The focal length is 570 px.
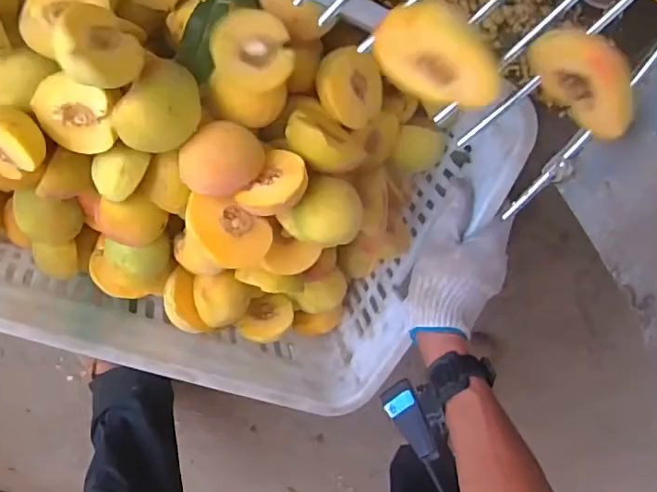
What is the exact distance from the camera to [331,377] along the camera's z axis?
1.900 feet

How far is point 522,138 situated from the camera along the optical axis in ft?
1.52

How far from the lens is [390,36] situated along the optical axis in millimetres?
271

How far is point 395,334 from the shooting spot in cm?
54.5

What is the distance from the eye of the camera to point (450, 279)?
46.6cm

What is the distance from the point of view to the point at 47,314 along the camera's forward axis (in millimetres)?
442

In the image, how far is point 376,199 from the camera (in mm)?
500

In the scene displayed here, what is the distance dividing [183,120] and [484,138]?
0.27 meters

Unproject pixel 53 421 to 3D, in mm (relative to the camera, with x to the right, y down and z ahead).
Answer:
(-444, 292, 827)

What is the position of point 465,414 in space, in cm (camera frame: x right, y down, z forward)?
(11.2, 12.2, 41.7)

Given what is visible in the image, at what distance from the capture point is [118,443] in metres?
0.62

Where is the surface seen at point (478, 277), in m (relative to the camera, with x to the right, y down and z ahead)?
(0.128, 0.023, 0.468)

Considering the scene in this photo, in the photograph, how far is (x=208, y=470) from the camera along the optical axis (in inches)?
46.87
